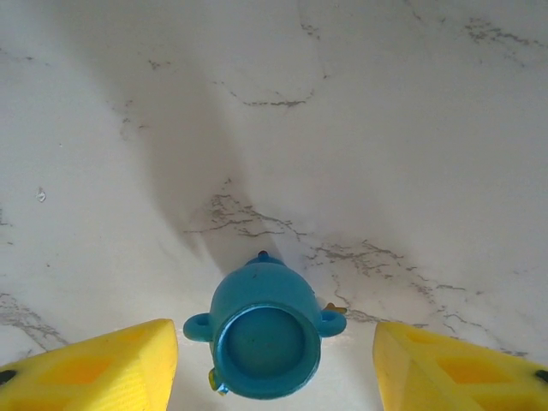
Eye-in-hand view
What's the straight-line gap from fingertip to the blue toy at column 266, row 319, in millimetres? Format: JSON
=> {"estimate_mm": 22}
